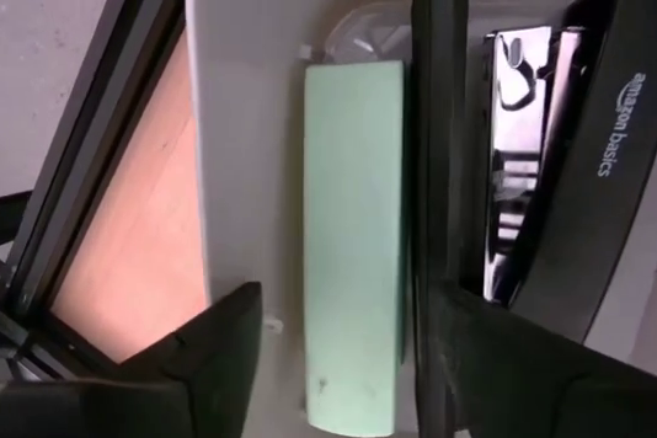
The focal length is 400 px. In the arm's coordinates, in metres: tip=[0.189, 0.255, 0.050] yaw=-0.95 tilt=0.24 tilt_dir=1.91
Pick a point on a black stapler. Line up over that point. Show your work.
Black stapler: pixel (550, 185)
Going straight down, the gripper lands at: (345, 290)
Gap right in the image ≈ 0.053 m
Gap up in the image ≈ 0.030 m
Image right, in the arm's axes = (cos(yaw), sin(yaw)) = (cos(-0.95), sin(-0.95)) = (0.582, -0.813)
Image up, in the arm's axes = (-sin(yaw), cos(yaw)) = (0.813, 0.582)
Move = gap right × image right + gap up × image up = 0.053 × (0.582, -0.813) + 0.030 × (0.813, 0.582) = (0.055, -0.026) m
New position = tip + move = (0.189, 0.255) + (0.055, -0.026) = (0.244, 0.229) m
Length of the move = √(0.055² + (-0.026)²) = 0.061 m
Already lined up (within 0.02 m)? 0.061 ≥ 0.02, so no
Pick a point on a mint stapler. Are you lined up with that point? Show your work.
Mint stapler: pixel (353, 234)
Going straight down, the gripper lands at: (345, 290)
Gap right in the image ≈ 0.002 m
Gap up in the image ≈ 0.016 m
Image right, in the arm's axes = (cos(yaw), sin(yaw)) = (cos(-0.95), sin(-0.95)) = (0.582, -0.813)
Image up, in the arm's axes = (-sin(yaw), cos(yaw)) = (0.813, 0.582)
Move = gap right × image right + gap up × image up = 0.002 × (0.582, -0.813) + 0.016 × (0.813, 0.582) = (0.014, 0.008) m
New position = tip + move = (0.189, 0.255) + (0.014, 0.008) = (0.203, 0.263) m
Length of the move = √(0.014² + 0.008²) = 0.016 m
Lined up (within 0.02 m)? 0.016 < 0.02, so yes
